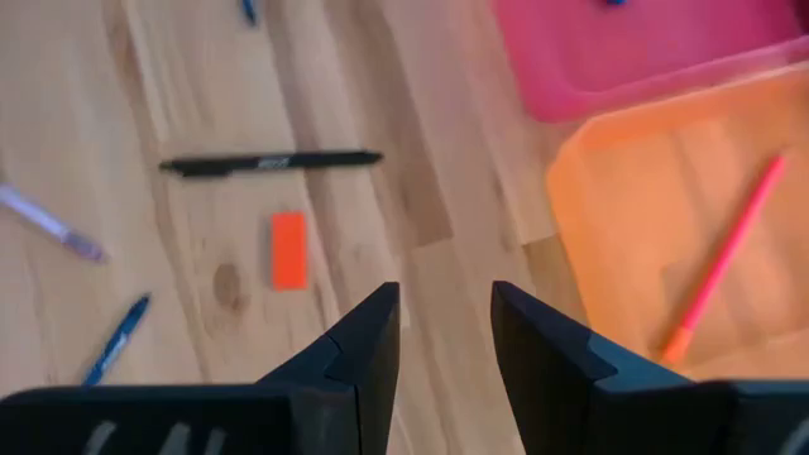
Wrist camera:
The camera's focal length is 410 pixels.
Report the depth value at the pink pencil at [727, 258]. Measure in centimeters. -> Roughly 29.4 cm
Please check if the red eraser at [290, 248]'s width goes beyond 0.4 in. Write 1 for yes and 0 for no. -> 1
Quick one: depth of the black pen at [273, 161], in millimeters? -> Roughly 279 mm
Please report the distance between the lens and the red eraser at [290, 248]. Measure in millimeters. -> Roughly 276 mm
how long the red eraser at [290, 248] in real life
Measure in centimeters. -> Roughly 5.3 cm
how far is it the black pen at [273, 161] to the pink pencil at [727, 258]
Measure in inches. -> Roughly 13.0 in
